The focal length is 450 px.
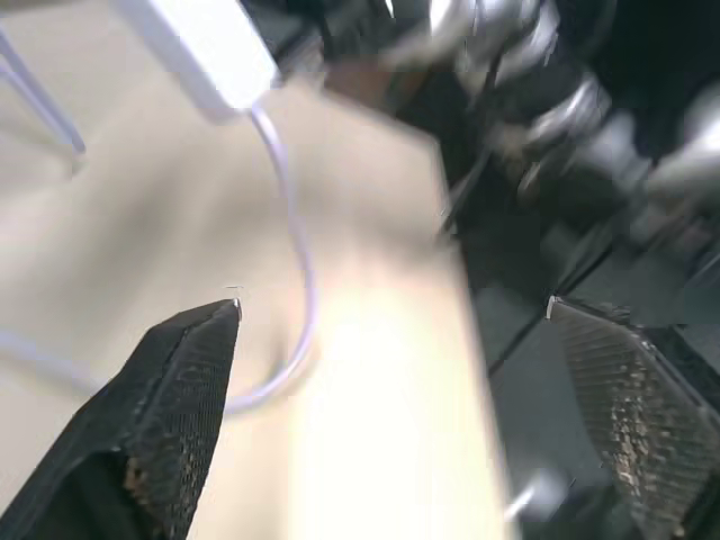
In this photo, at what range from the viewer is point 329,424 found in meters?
0.221

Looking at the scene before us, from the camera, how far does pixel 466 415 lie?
264 millimetres

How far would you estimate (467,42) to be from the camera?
10.97 inches

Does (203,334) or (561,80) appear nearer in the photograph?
(203,334)

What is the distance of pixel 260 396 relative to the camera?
8.47 inches

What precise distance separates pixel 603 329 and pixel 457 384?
210 mm

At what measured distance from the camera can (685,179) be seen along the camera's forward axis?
0.286 m

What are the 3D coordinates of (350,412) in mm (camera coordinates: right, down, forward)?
(-5, 73, 231)

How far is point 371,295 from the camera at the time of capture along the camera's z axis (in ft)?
1.007

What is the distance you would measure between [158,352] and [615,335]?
0.077 metres

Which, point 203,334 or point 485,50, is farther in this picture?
point 485,50

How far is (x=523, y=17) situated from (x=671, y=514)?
291 mm

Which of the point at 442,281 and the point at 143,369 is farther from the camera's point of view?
the point at 442,281

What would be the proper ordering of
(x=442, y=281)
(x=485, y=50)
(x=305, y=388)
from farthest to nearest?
1. (x=442, y=281)
2. (x=485, y=50)
3. (x=305, y=388)

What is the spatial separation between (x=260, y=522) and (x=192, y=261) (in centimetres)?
14.7

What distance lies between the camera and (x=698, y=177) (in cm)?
28.2

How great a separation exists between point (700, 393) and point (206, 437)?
0.254ft

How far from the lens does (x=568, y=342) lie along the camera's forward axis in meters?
0.094

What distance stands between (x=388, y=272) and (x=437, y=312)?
46mm

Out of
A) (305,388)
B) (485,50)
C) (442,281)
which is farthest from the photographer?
(442,281)

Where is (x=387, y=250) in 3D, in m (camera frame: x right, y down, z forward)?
(0.022, -0.018, 0.357)

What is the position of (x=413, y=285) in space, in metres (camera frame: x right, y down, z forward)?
(0.040, 0.010, 0.337)

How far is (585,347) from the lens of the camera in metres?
0.087
